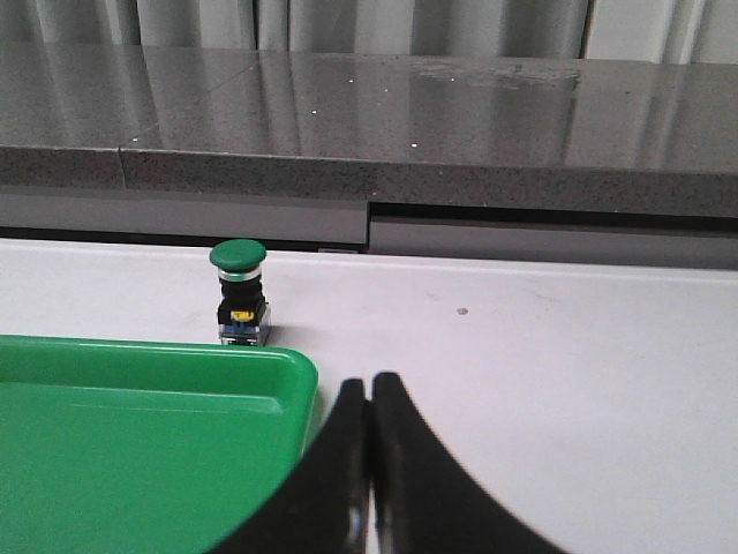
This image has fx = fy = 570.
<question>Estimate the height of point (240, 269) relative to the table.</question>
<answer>It's 2.8 inches up.</answer>
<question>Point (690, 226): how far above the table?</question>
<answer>It's 1.5 inches up.</answer>
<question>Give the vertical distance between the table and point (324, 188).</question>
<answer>It's 2.7 inches up.</answer>
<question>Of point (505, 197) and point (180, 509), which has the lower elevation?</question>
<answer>Point (180, 509) is lower.</answer>
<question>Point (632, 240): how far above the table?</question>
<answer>Its height is 1.0 inches.</answer>
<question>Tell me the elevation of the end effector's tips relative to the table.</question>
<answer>The tips are 6.9 inches up.</answer>
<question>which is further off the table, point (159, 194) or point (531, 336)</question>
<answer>It's point (159, 194).</answer>
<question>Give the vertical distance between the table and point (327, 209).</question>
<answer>It's 1.7 inches up.</answer>
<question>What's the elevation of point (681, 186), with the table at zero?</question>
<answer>It's 3.4 inches up.</answer>
